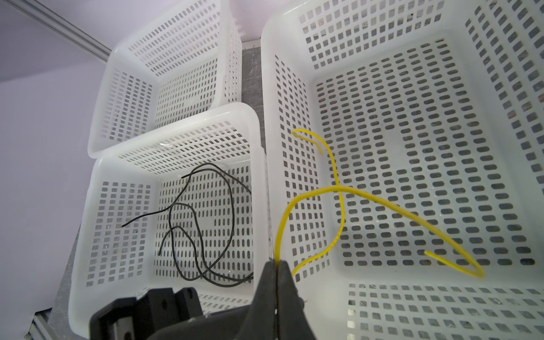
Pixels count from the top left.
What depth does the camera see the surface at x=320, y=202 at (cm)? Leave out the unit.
25.2
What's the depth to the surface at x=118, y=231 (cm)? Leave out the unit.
35.5
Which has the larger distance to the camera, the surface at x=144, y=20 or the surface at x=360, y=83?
surface at x=144, y=20
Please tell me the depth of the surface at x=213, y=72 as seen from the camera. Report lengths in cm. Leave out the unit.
42.7
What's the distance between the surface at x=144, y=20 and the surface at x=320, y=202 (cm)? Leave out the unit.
55.5
